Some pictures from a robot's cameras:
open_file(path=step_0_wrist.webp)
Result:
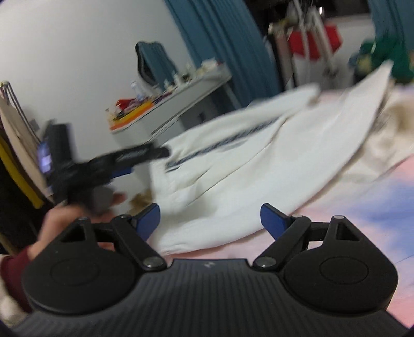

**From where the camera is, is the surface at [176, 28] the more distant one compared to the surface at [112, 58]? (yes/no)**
Yes

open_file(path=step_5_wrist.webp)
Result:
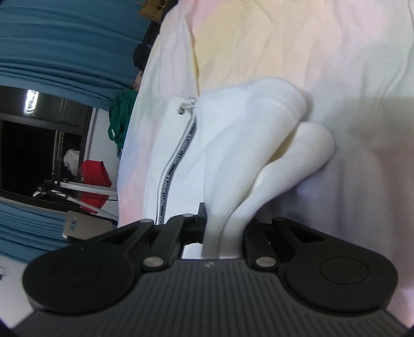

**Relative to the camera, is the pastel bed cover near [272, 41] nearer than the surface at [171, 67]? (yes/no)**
Yes

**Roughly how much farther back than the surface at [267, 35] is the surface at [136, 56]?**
0.90m

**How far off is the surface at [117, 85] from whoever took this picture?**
1.36m

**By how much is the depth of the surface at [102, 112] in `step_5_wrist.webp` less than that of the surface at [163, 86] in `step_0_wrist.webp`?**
0.37m

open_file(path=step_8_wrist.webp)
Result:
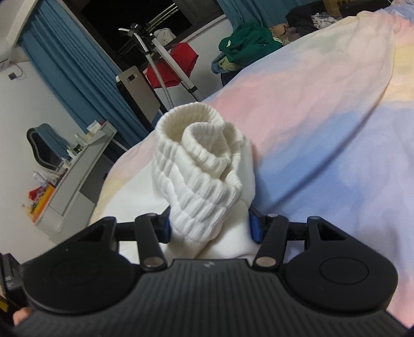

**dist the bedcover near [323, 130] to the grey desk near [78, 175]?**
1.63m

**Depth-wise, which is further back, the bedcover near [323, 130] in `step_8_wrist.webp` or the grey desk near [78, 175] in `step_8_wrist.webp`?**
The grey desk

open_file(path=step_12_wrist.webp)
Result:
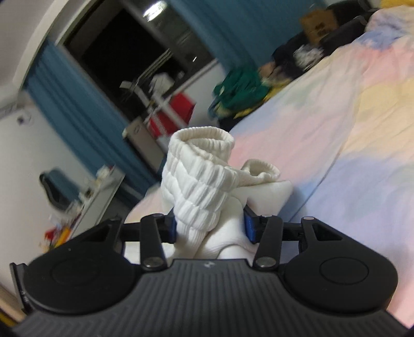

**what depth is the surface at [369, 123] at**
0.32m

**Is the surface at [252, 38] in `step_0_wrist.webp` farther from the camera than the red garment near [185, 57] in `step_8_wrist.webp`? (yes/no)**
Yes

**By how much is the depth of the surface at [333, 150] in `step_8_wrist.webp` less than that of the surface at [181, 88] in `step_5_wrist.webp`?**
0.07m

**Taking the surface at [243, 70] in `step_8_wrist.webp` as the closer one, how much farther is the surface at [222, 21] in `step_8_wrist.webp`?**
0.78m

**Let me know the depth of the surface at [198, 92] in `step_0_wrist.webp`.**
1.56m

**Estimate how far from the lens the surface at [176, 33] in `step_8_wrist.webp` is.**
1.73m

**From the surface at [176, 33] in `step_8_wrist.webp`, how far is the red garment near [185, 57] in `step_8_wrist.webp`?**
0.85m

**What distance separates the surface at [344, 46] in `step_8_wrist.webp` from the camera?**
0.34m

